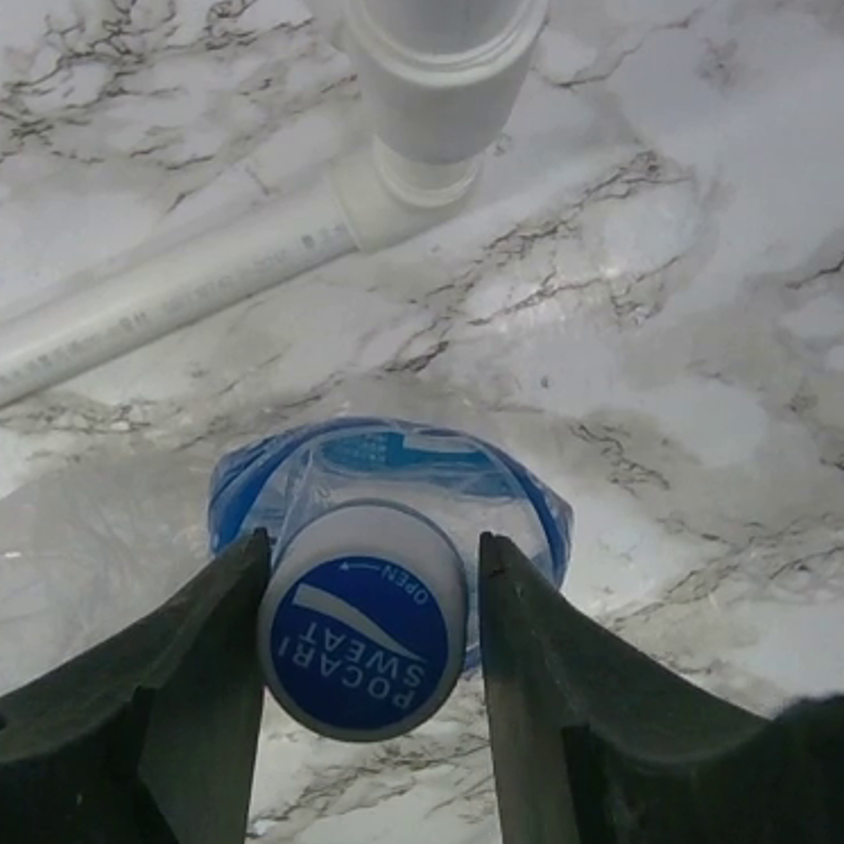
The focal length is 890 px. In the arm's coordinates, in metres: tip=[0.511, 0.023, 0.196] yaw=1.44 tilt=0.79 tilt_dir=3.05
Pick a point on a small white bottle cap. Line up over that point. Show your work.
Small white bottle cap: at (365, 605)
Where the gripper would land: (374, 557)
Gap right in the image ≈ 0.000 m
Gap up in the image ≈ -0.002 m
Image right, in the arm's axes = (cos(yaw), sin(yaw)) = (cos(1.44), sin(1.44)) = (0.130, 0.991)
Image up, in the arm's axes = (-sin(yaw), cos(yaw)) = (-0.991, 0.130)
Move = gap right × image right + gap up × image up = 0.000 × (0.130, 0.991) + (-0.002) × (-0.991, 0.130) = (0.002, 0.000) m
Target = tip + move = (0.511, 0.023) + (0.002, 0.000) = (0.513, 0.023) m
Length of the move = √(0.002² + 0.000²) = 0.002 m
Lined up before moving (within 0.02 m)? 0.002 < 0.02, so yes
